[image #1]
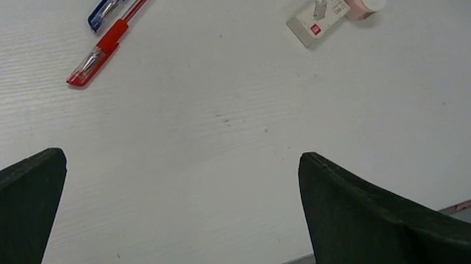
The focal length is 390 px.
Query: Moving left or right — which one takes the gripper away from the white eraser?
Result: left
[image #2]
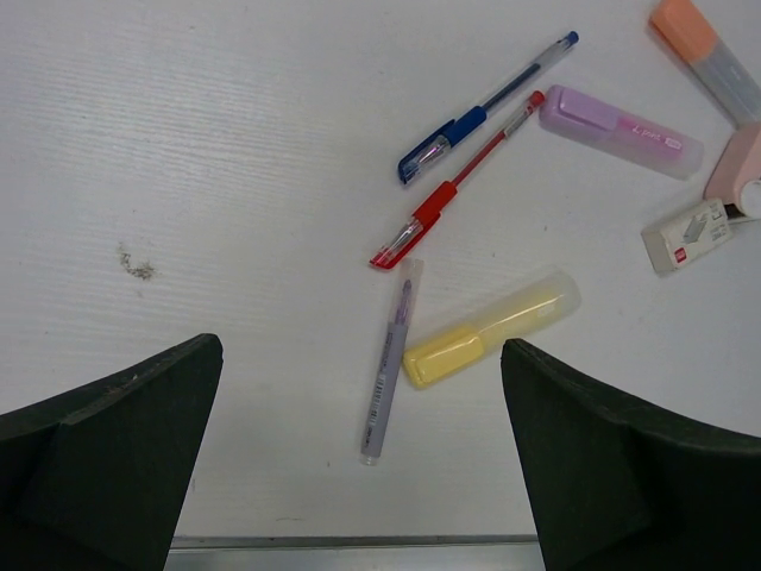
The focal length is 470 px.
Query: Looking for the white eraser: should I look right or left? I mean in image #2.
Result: right
